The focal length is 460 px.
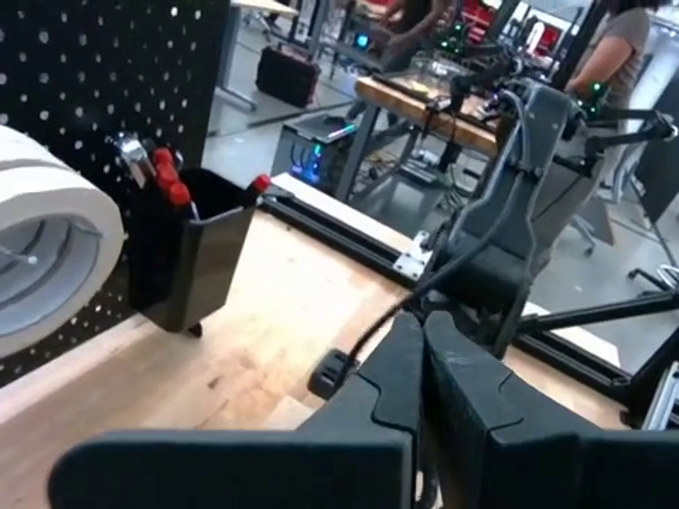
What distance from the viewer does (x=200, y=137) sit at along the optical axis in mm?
465

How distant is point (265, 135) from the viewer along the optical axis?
3.625 meters

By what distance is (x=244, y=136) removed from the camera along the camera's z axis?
346.2 centimetres

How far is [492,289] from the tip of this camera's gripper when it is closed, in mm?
240

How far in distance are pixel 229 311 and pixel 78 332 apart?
0.594 ft

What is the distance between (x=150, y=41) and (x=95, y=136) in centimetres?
8.4

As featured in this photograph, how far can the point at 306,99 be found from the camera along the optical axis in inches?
172.81

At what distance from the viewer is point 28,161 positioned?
239 mm

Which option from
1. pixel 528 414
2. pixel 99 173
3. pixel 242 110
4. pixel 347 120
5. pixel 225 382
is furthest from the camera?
pixel 242 110

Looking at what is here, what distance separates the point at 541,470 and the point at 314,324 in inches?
23.74

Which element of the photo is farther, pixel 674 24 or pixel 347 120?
pixel 674 24

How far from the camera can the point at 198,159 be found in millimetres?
480

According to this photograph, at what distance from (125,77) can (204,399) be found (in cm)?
31.3

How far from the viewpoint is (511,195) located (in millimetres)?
362

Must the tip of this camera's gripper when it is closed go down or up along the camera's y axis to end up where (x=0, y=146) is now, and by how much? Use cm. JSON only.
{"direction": "up", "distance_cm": 7.2}

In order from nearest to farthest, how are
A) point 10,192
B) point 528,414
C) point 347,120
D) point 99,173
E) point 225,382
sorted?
point 528,414 → point 10,192 → point 99,173 → point 225,382 → point 347,120

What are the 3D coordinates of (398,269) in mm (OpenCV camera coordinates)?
(103, 26, 794)

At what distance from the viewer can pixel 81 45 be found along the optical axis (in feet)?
1.055

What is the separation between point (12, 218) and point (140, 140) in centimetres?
19.0

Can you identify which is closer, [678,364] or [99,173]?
[99,173]

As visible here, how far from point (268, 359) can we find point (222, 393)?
0.075 m

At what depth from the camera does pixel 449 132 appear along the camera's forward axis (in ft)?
6.359

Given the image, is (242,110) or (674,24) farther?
(674,24)

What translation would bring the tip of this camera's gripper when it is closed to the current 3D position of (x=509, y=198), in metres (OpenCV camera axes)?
(0.118, -0.065, 0.253)

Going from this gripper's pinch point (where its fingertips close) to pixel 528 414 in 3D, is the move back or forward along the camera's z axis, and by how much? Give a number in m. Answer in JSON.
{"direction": "back", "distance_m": 0.049}

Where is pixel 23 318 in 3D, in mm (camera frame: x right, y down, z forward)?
(-176, 36, 270)

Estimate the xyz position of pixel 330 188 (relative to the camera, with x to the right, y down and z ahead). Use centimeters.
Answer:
(-4.4, -34.4, 242.4)
